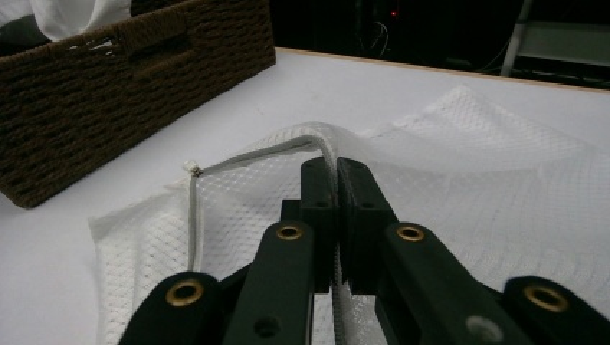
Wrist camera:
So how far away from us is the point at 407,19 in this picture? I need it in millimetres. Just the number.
1651
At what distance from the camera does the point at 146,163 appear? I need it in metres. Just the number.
0.327
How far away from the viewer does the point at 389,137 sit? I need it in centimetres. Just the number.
30.3
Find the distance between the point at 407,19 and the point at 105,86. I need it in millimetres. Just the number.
1698
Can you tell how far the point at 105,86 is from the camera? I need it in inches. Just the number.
12.2
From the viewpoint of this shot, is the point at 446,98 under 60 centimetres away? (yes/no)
yes
